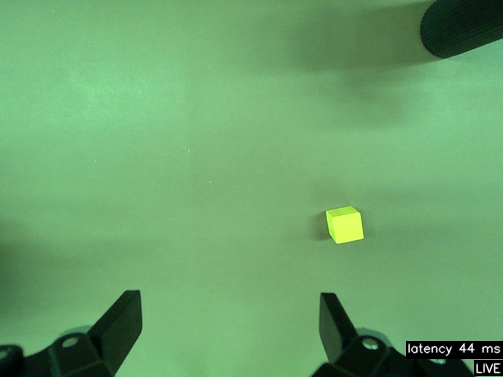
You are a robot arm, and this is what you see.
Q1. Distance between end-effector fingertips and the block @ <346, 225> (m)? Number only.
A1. 0.404

